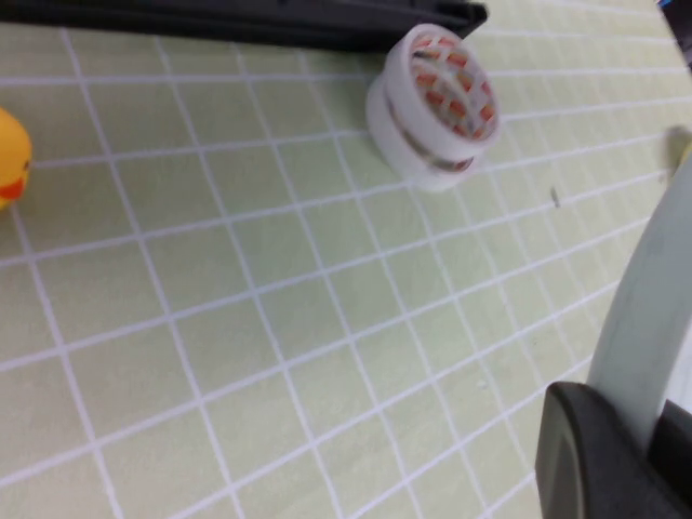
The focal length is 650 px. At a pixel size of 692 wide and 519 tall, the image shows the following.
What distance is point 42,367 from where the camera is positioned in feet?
0.84

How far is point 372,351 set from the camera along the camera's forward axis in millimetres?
362

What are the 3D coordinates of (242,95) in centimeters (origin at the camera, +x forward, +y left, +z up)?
(37.4, 5.7, 9.9)

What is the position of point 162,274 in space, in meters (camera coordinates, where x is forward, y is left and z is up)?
(0.303, 0.083, -0.002)

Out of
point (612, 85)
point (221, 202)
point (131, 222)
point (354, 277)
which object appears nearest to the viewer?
point (131, 222)

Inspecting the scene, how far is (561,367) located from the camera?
0.46 meters

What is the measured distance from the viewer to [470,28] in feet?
1.61

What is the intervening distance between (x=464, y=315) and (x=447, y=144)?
0.11 m

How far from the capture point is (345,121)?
1.375ft

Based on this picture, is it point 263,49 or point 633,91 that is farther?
point 633,91

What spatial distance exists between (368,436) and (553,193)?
0.987ft

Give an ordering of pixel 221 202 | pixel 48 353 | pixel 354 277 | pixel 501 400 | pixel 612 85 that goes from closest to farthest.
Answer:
pixel 48 353 → pixel 221 202 → pixel 354 277 → pixel 501 400 → pixel 612 85

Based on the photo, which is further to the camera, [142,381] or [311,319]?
[311,319]

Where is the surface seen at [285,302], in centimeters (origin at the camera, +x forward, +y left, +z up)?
(33.9, 2.9, -1.7)

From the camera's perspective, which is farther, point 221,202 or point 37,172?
point 221,202

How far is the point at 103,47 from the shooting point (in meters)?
0.33

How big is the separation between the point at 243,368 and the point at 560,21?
555 mm

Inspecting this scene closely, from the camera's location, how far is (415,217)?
426 mm

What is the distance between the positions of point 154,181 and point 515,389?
10.21 inches

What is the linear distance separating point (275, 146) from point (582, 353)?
0.28 m

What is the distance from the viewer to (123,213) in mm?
302

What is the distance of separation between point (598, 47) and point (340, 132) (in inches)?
17.54

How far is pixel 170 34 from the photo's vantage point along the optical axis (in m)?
0.35
